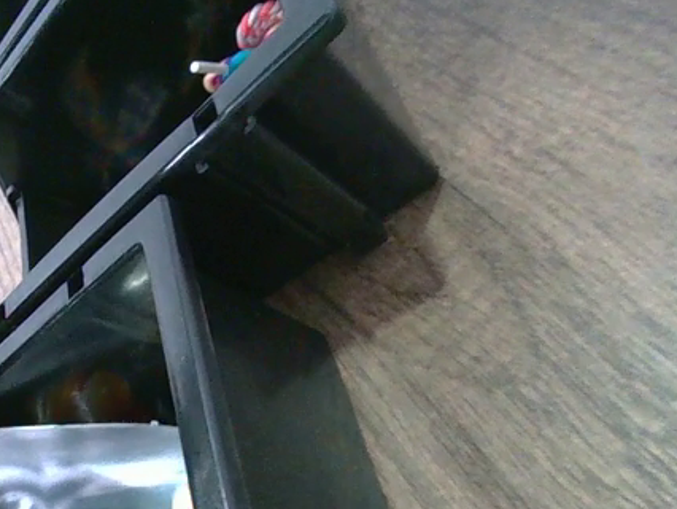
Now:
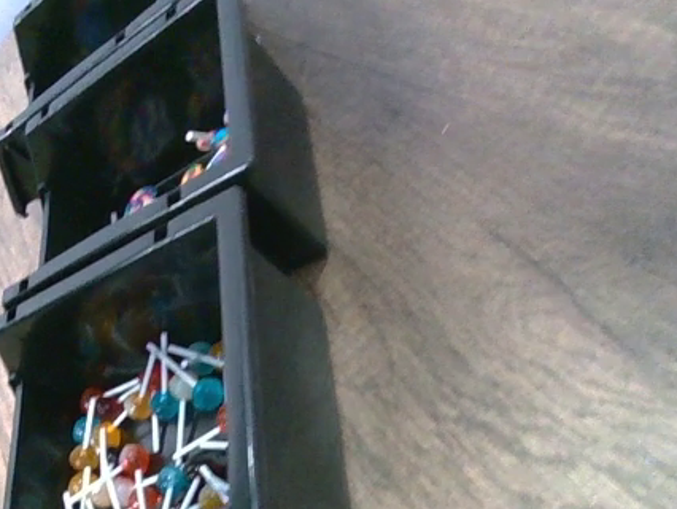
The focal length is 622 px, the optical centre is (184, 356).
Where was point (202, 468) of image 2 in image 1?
hidden
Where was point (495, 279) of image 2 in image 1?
out of view
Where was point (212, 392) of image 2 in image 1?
hidden
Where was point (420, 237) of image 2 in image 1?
[572, 140]
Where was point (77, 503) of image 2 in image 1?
out of view
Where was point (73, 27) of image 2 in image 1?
out of view
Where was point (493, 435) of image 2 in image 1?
out of view
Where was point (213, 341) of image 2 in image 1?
hidden
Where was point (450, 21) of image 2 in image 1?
out of view
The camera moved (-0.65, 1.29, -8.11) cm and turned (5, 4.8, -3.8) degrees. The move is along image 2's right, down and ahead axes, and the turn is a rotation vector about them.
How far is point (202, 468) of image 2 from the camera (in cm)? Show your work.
In image 1: hidden, so can't triangulate
Depth by eye ≈ 25.8 cm
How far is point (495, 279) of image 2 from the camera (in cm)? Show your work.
In image 1: out of view, so can't triangulate
Depth by eye ≈ 22.5 cm
